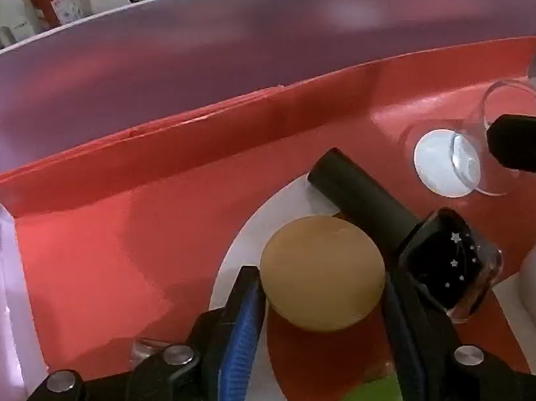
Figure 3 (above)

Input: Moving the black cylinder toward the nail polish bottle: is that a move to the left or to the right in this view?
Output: right
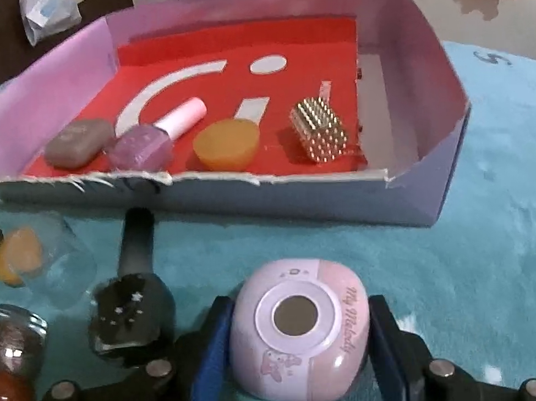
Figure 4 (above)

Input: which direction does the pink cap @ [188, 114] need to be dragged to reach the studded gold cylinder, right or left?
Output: right
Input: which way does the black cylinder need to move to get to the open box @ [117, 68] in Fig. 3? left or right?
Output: left
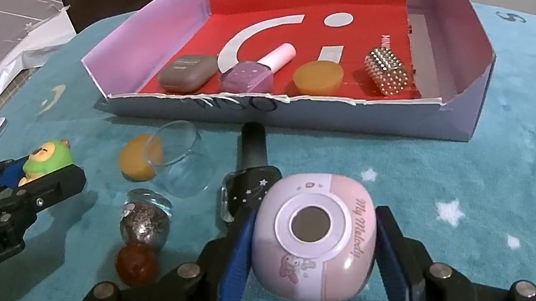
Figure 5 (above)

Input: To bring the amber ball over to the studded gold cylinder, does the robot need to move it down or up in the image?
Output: up
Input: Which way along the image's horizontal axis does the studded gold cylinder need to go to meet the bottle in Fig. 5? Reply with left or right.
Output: left
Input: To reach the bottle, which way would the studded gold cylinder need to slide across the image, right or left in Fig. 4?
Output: left
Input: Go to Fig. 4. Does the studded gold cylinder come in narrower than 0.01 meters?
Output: no
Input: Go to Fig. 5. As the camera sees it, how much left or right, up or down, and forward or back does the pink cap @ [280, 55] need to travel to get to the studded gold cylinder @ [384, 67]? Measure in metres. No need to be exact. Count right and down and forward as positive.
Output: +0.08, +0.02, -0.05
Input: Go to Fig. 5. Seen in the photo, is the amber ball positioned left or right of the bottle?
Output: left
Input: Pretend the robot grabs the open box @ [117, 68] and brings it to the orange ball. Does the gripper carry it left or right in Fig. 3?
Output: right
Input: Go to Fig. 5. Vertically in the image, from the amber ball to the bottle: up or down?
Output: up
